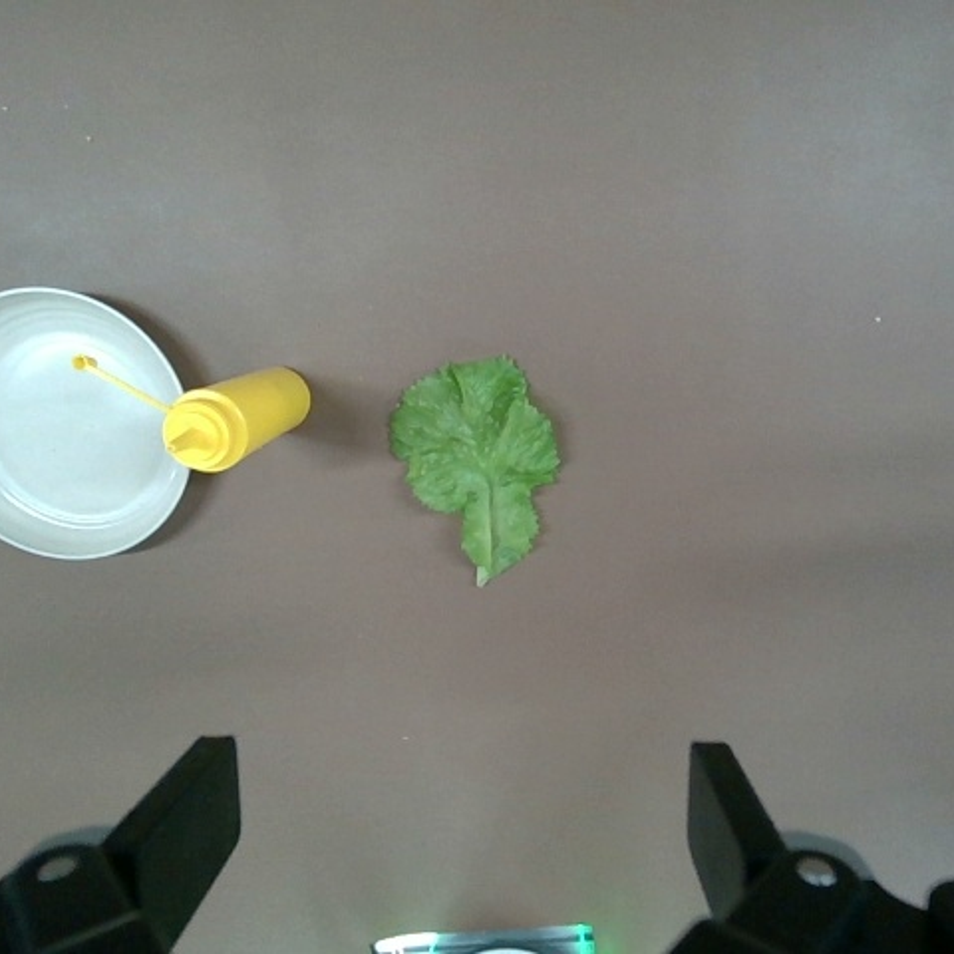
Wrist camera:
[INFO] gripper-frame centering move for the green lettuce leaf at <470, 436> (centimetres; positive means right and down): -2.3, -4.6
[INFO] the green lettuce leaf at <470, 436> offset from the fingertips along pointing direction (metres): 0.404
